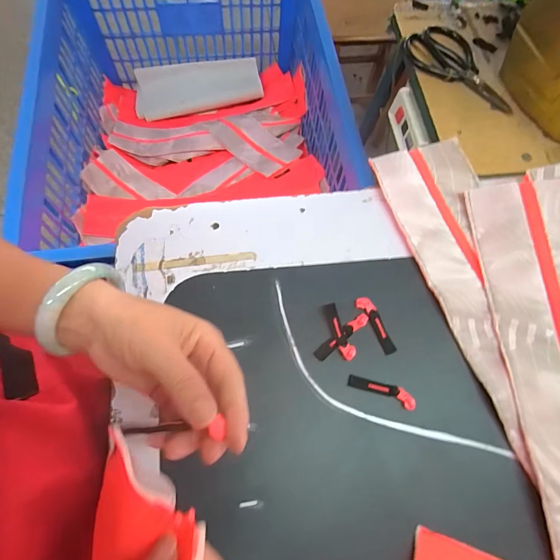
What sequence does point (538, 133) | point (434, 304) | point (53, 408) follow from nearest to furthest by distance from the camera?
1. point (53, 408)
2. point (434, 304)
3. point (538, 133)

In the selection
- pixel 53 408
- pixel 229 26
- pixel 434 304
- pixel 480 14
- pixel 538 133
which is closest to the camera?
pixel 53 408

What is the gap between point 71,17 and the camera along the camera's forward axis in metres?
0.883

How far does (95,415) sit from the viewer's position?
0.364 m

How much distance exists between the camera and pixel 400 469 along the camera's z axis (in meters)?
0.336

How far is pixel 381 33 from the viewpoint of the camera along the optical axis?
97.9 cm

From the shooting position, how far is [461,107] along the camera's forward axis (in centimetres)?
49.9

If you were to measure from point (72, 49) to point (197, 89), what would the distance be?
0.334 m

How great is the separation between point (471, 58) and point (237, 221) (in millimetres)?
426

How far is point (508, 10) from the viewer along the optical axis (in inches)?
22.90

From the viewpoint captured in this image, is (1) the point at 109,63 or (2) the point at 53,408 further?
(1) the point at 109,63

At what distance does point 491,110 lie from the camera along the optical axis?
19.81 inches

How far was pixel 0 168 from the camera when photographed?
4.483ft

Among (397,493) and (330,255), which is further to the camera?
(330,255)

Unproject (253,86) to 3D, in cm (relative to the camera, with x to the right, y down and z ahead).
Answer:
(-7.9, -57.5, 107.1)

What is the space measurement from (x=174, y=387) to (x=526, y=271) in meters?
0.386

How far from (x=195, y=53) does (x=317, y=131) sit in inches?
18.16

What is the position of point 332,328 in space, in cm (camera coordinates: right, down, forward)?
(5.5, 5.1, 37.6)

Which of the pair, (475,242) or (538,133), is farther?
(538,133)

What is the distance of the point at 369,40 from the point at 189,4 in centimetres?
48.5

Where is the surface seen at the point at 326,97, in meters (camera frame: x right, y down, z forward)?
(0.110, -0.429, 0.848)

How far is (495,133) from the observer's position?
486 millimetres

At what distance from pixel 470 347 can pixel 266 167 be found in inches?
28.26
